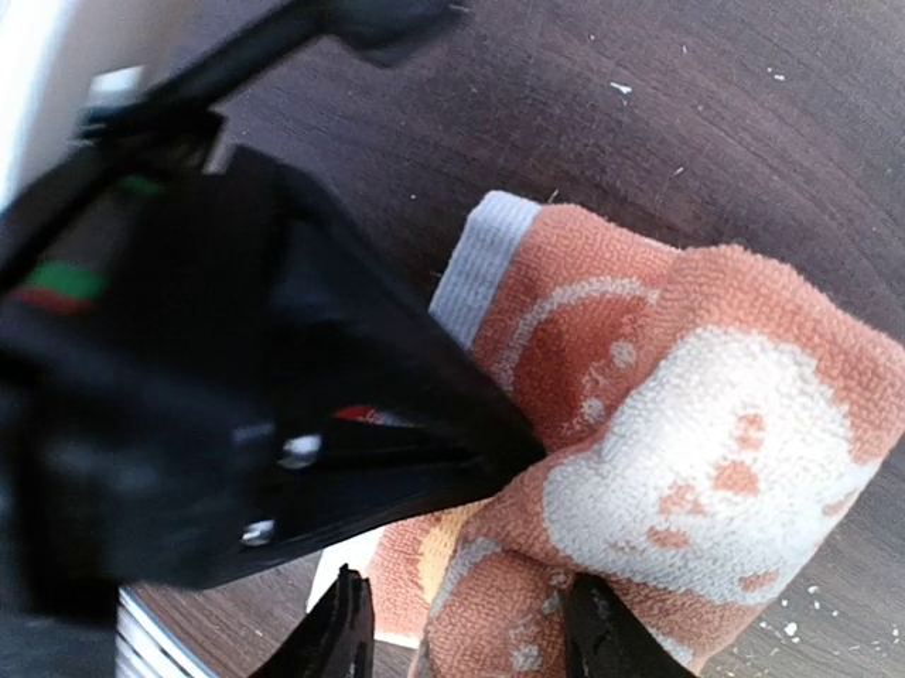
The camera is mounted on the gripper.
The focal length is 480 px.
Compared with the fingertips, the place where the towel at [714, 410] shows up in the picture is higher.
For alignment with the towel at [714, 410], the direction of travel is right.
